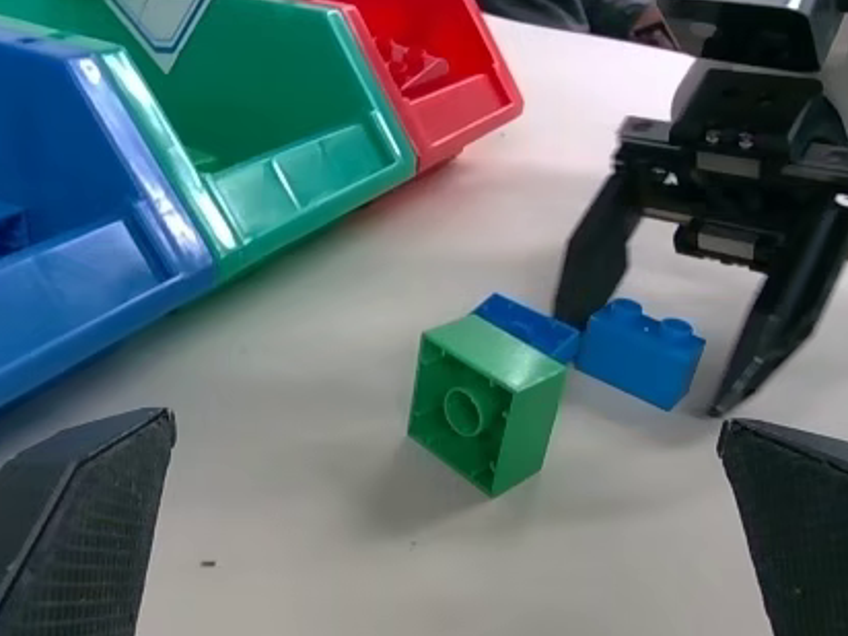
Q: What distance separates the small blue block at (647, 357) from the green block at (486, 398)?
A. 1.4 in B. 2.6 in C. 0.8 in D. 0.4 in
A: B. 2.6 in
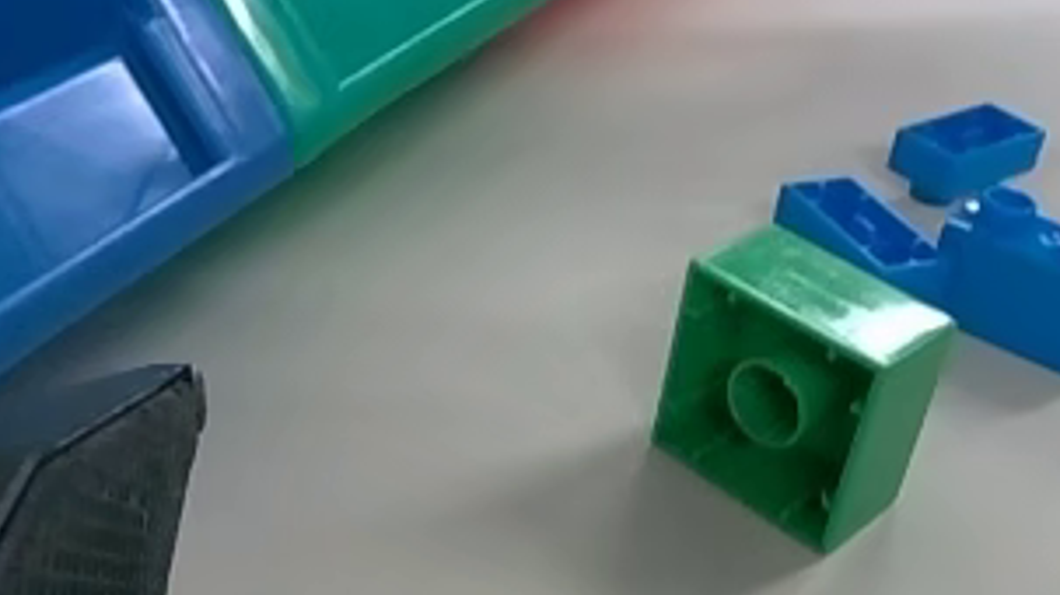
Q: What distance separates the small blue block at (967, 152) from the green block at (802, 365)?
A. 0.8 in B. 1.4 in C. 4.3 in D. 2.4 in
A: C. 4.3 in
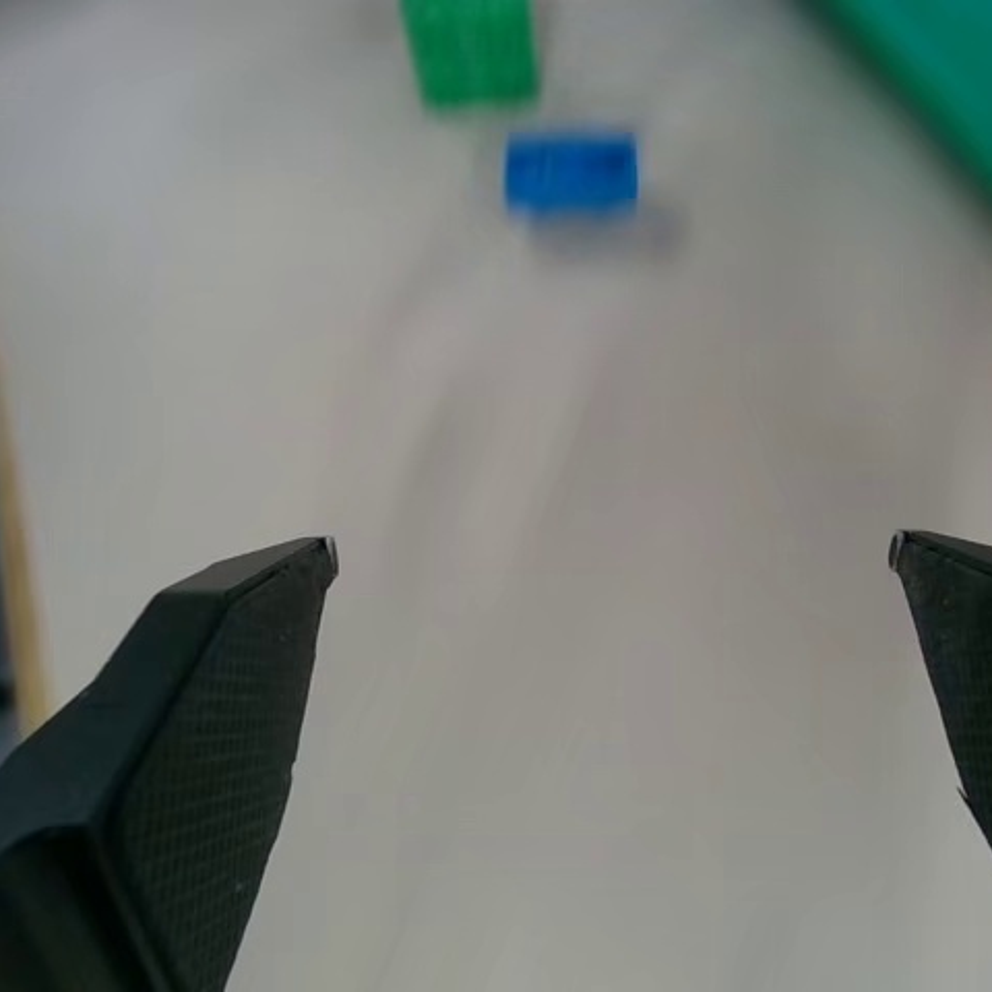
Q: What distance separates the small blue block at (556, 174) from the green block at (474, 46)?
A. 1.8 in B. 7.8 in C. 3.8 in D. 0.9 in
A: A. 1.8 in
